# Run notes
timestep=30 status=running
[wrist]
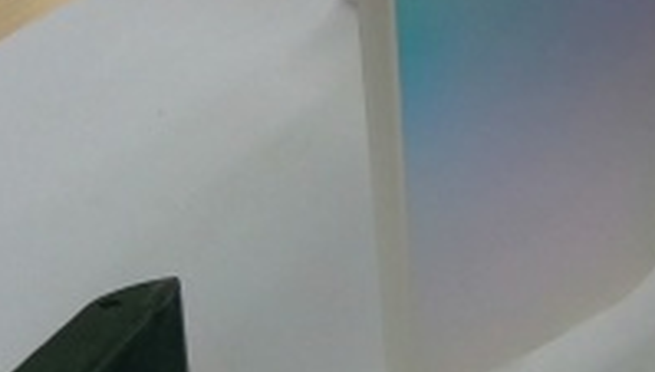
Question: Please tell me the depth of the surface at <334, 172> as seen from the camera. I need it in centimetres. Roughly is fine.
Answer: 28 centimeters

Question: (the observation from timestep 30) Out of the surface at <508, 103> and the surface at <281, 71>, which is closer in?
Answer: the surface at <508, 103>

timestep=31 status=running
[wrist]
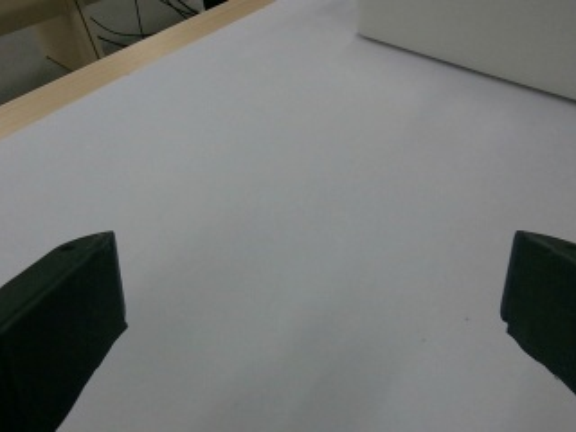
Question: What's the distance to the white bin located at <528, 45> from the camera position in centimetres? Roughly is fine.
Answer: 31 centimeters

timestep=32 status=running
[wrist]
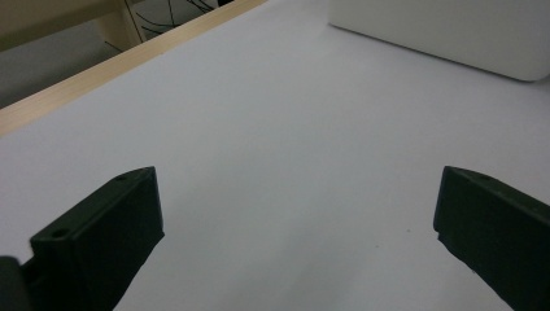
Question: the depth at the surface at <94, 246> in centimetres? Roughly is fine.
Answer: 6 centimeters

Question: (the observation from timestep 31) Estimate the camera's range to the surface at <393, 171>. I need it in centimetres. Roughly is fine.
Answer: 28 centimeters

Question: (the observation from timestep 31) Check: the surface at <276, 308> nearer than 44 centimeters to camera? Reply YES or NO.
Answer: YES

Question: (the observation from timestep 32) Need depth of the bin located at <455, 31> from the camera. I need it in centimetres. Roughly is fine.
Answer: 30 centimeters

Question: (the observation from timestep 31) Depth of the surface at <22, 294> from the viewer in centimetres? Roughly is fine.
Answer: 6 centimeters

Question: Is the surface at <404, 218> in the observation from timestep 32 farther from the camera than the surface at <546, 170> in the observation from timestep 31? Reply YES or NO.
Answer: NO

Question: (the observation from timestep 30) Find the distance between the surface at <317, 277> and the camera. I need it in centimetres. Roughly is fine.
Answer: 24 centimeters

